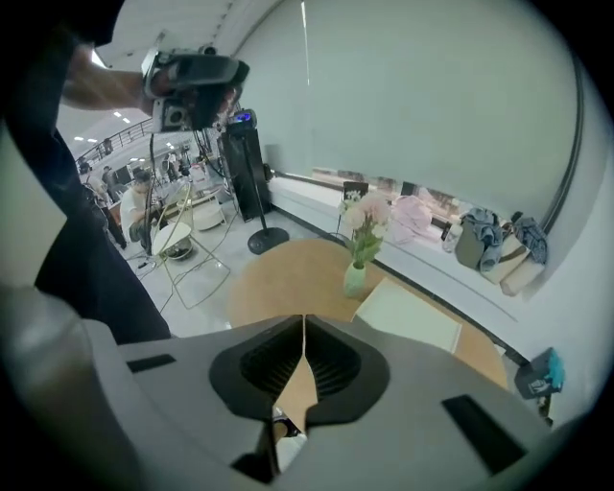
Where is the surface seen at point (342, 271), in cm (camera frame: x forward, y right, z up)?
(49.8, 12.6, -9.6)

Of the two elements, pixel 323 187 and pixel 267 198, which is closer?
pixel 323 187

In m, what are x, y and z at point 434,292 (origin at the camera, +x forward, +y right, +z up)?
(0.718, 0.802, -0.300)

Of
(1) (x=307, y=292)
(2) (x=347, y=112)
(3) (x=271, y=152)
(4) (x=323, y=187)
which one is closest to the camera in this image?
(1) (x=307, y=292)

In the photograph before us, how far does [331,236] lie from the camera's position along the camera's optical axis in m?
1.262

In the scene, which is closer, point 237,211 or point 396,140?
point 396,140

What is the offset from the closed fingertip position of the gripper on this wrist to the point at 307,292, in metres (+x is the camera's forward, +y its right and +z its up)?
(0.335, 0.008, -0.099)

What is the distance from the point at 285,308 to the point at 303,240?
13.06 inches

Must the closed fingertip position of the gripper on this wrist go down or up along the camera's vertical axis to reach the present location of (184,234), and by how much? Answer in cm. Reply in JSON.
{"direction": "up", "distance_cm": 11.7}

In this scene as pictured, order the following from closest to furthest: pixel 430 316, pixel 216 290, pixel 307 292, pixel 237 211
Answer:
pixel 430 316, pixel 307 292, pixel 216 290, pixel 237 211

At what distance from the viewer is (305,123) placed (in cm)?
105.1

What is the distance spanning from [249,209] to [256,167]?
1.691 ft

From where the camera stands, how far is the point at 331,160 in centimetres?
108.8

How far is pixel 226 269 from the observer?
1135 mm

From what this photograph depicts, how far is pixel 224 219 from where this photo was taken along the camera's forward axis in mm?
1739

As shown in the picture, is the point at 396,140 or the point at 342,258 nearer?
the point at 342,258

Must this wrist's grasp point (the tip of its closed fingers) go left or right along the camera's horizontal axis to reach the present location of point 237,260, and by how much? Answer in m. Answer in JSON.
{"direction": "left", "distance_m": 0.621}

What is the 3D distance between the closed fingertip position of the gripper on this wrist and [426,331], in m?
0.342

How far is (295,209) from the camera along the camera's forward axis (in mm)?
1503

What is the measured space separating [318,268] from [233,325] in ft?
1.090

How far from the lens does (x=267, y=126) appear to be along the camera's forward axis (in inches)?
55.46

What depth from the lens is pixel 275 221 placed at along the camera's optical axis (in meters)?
1.716

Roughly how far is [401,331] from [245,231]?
1653 millimetres

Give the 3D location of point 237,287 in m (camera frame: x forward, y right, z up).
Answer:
(0.466, -0.243, -0.149)

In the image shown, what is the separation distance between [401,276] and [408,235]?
1.045ft

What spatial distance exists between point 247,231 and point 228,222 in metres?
0.418

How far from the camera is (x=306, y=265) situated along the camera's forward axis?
21.04 inches
